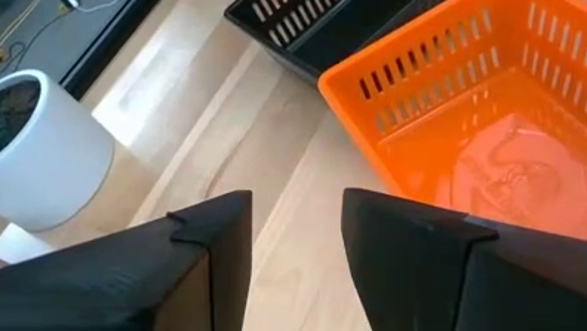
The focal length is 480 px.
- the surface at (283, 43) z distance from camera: 36.5 cm
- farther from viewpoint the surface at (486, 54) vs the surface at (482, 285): the surface at (486, 54)
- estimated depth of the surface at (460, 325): 6.7 cm
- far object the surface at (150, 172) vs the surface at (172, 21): the surface at (172, 21)
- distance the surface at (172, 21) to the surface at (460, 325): 44.8 cm
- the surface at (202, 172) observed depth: 32.3 cm
